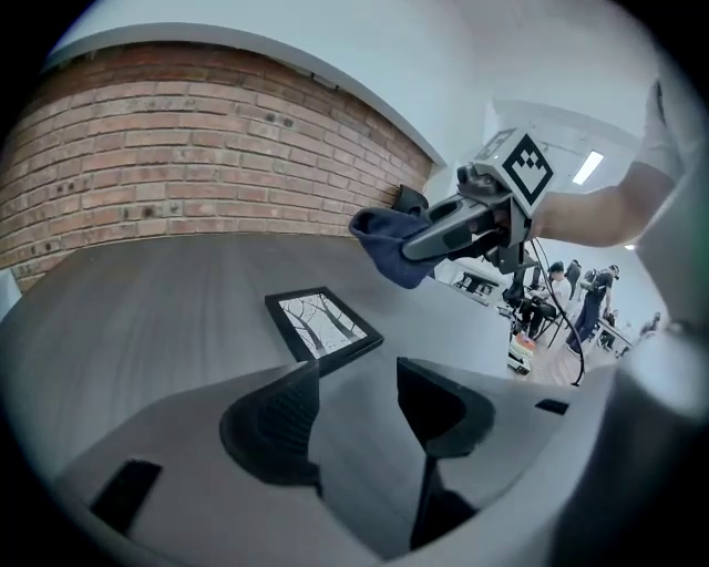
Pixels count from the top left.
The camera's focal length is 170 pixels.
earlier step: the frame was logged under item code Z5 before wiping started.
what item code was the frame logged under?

item code Z5

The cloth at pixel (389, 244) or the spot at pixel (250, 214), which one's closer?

the cloth at pixel (389, 244)

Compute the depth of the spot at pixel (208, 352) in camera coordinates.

roughly 0.136 m

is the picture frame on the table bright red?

no, the picture frame is black.

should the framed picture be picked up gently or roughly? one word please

gently

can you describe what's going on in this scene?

someone is using a hand-held gripper to hold a dark blue cloth above a dark table, where a small framed picture of bare trees is lying. there's a brick wall behind the table, and several people are in the bright room off to the right.

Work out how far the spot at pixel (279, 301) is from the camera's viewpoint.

roughly 0.238 m

